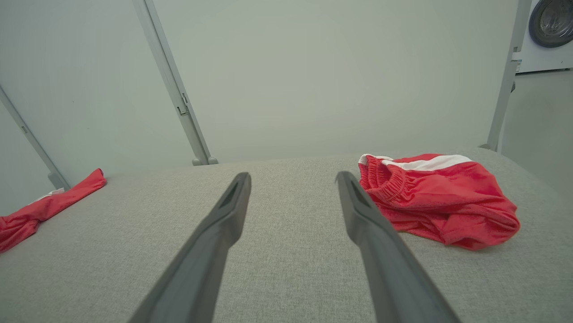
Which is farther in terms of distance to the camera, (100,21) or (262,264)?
(100,21)

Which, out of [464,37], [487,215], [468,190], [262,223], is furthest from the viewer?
[464,37]

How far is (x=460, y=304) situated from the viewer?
0.589ft

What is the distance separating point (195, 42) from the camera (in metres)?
0.66

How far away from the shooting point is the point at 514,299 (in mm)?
173

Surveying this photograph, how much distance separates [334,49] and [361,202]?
1.950 ft

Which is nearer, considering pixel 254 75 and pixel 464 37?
pixel 464 37

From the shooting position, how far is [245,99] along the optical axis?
715 mm

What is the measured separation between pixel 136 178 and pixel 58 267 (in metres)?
0.26

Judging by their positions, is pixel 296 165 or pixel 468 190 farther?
pixel 296 165

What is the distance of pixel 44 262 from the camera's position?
0.31m

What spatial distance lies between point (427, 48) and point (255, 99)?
48.6 cm

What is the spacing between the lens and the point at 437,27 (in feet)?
1.66

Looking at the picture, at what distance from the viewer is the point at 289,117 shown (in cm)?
70.9

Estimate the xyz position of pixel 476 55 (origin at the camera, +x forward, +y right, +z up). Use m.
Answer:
(0.515, 0.463, 0.254)

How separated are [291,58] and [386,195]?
20.21 inches

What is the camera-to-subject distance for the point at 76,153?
1.01 meters

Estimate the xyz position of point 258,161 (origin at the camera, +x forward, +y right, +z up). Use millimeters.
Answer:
(483, -60, -2)

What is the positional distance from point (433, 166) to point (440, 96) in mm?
401

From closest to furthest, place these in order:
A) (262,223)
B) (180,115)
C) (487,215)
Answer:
1. (487,215)
2. (262,223)
3. (180,115)

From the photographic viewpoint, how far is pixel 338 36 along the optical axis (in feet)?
1.86

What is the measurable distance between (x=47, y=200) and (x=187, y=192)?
317mm

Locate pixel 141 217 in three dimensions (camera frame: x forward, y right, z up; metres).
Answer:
(0.355, -0.236, -0.093)
